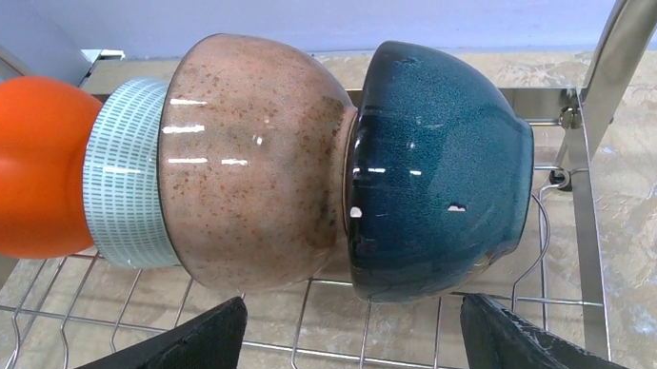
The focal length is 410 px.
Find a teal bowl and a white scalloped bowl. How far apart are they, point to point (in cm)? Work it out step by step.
Teal bowl: pixel (438, 180), depth: about 14.6 cm
White scalloped bowl: pixel (121, 187), depth: about 19.2 cm
Difference in the image plane: about 14.4 cm
Depth difference = 19.2 - 14.6 = 4.6 cm
Distance = sqrt(difference in the image plane^2 + depth difference^2) = sqrt(14.4^2 + 4.6^2) = 15.1 cm
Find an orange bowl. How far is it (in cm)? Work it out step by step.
Pixel: (34, 114)
Edges: (36, 76), (36, 258)
Apparent size = 258 - 76 = 182 px
Physical size: about 10.6 cm
Distance = focal length * physical size / apparent size = 410 * 10.6 / 182 = 23.9 cm
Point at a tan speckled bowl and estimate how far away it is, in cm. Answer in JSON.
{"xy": [258, 111], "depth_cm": 15.8}
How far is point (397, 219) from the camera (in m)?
0.148
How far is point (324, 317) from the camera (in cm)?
27.6
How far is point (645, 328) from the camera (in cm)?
24.0
